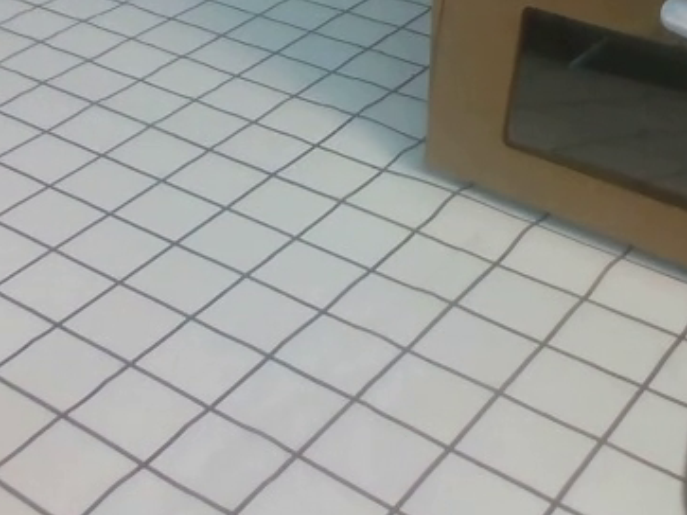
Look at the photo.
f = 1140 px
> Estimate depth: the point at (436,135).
605mm
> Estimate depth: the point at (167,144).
657mm
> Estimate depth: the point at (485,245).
571mm
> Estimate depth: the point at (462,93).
581mm
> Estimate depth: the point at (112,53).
754mm
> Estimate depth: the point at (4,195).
619mm
